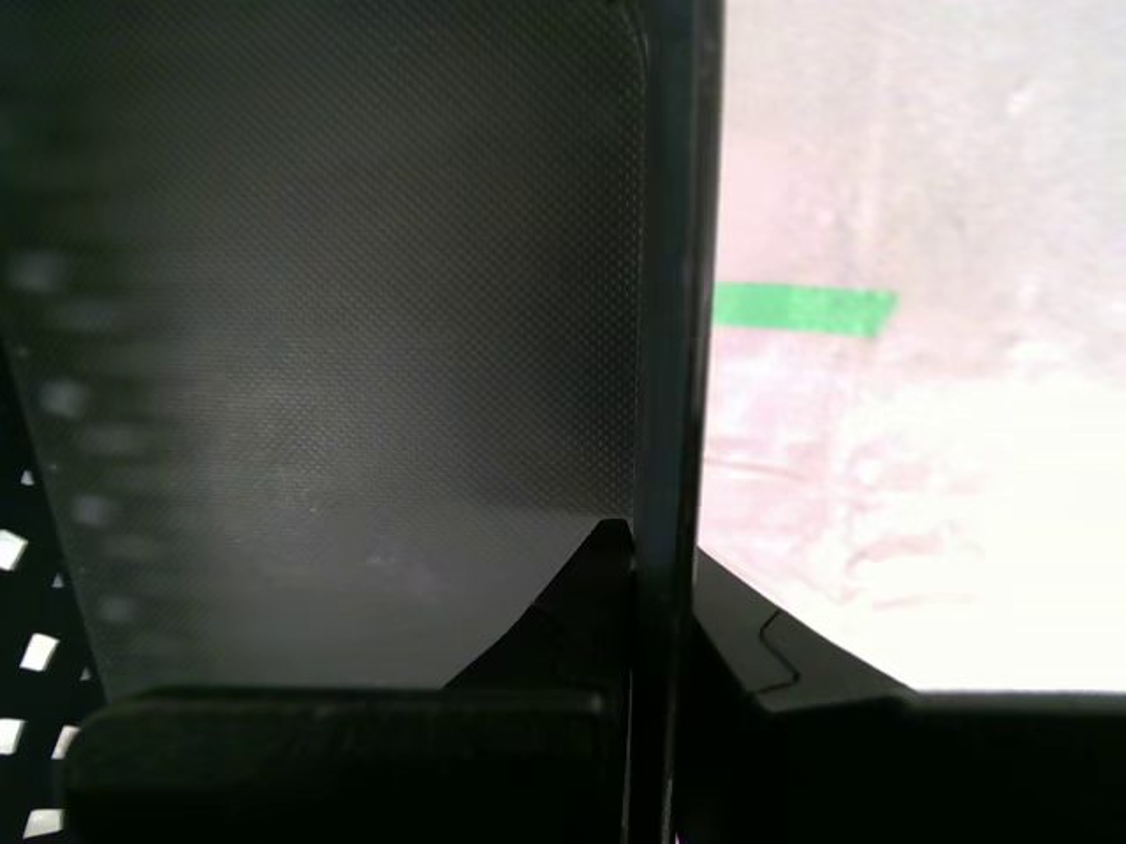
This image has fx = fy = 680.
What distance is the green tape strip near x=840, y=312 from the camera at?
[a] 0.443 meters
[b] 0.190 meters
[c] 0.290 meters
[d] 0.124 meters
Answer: c
